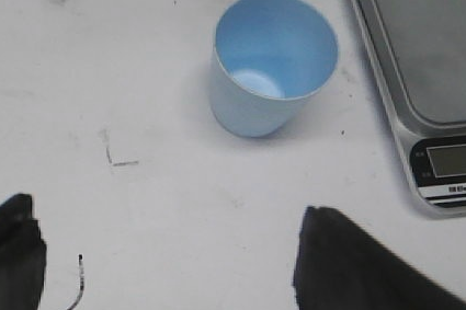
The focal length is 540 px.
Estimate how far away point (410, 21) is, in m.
0.39
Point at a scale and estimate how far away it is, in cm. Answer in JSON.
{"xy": [445, 19], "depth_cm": 38.8}
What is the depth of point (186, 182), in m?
0.36
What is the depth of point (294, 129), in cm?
38.6
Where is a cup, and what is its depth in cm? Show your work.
Location: (274, 54)
Edge pixels: (212, 110), (314, 9)
Span in the image = √((314 - 212)² + (110 - 9)²) = 144 px
True span ≈ 9.4 cm
Distance from the camera = focal length · true span / span in the image = 540 · 9.4 / 144 = 35.2 cm
